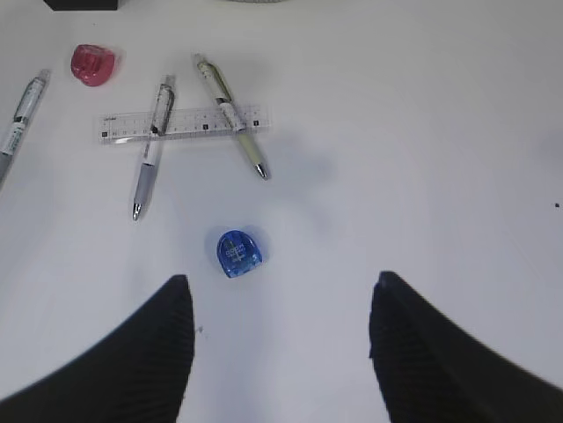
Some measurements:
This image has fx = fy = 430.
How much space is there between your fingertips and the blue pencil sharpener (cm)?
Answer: 27.6
